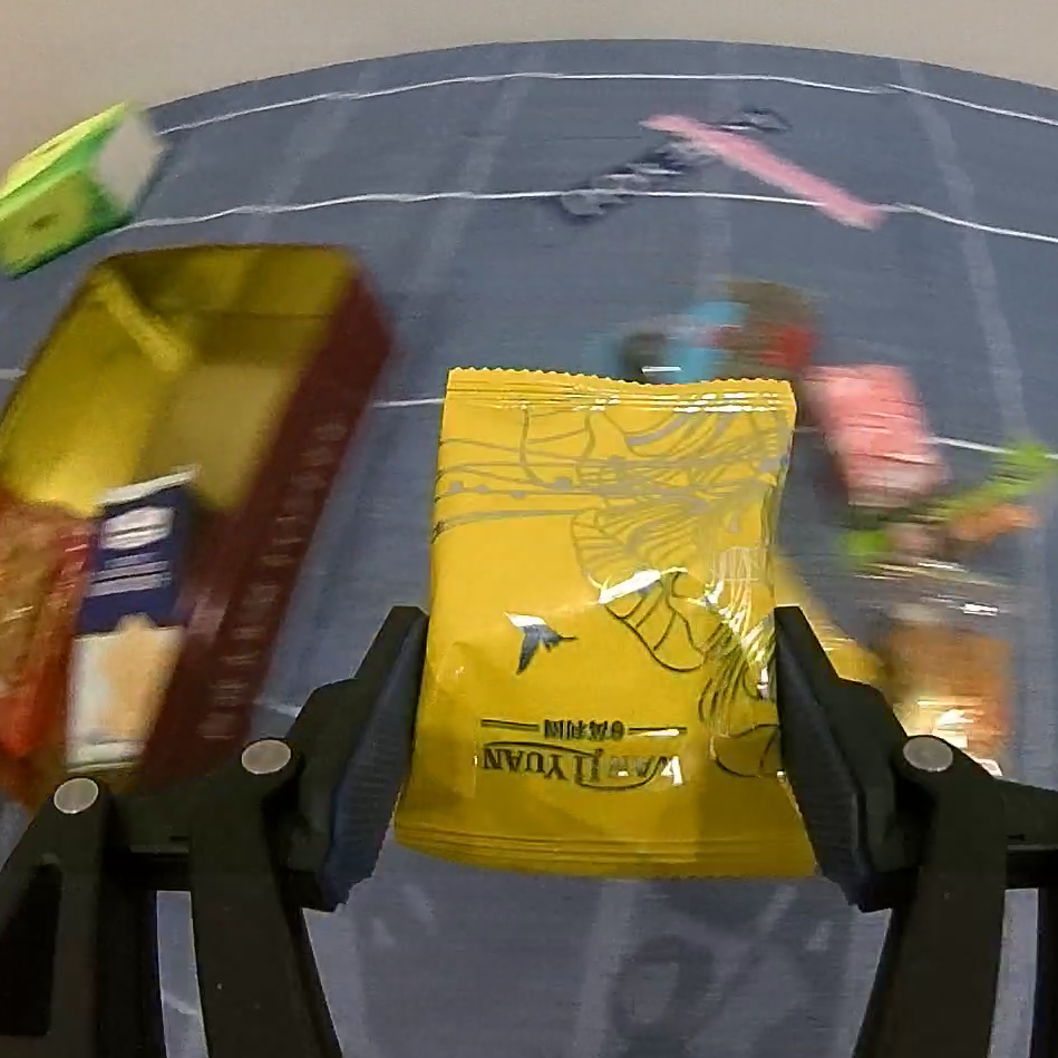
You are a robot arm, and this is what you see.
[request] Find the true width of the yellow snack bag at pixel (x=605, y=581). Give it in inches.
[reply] About 2.2 inches.
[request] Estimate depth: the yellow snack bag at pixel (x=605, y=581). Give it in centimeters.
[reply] About 11.1 centimeters.
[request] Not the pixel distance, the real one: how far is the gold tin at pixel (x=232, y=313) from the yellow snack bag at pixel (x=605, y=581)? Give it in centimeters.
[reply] About 27.8 centimeters.
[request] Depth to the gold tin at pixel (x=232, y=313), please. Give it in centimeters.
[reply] About 30.3 centimeters.
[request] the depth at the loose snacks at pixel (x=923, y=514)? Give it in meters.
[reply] About 0.198 meters.
